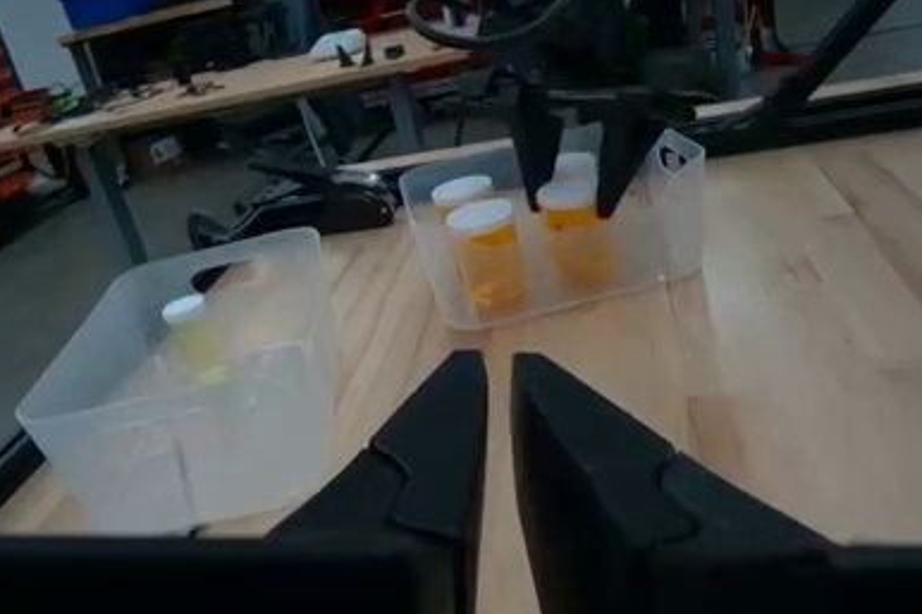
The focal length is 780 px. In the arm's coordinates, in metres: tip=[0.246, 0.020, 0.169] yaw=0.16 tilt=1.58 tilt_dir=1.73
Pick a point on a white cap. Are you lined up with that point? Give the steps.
White cap: at (486, 216)
Going straight down, the gripper lands: below the picture
Gap right in the picture ≈ -0.001 m
Gap up in the picture ≈ 0.393 m
Picture right, in the arm's axes = (cos(yaw), sin(yaw)) = (cos(0.16), sin(0.16)) = (0.987, 0.159)
Picture up, in the arm's axes = (-sin(yaw), cos(yaw)) = (-0.159, 0.987)
Move = gap right · picture right + gap up · picture up = -0.001 · (0.987, 0.159) + 0.393 · (-0.159, 0.987) = (-0.063, 0.388) m
New position = tip + move = (0.246, 0.020) + (-0.063, 0.388) = (0.183, 0.408) m
Distance to move = √((-0.063)² + 0.388²) = 0.393 m
Lined up (within 0.02 m)? 0.393 ≥ 0.02, so no
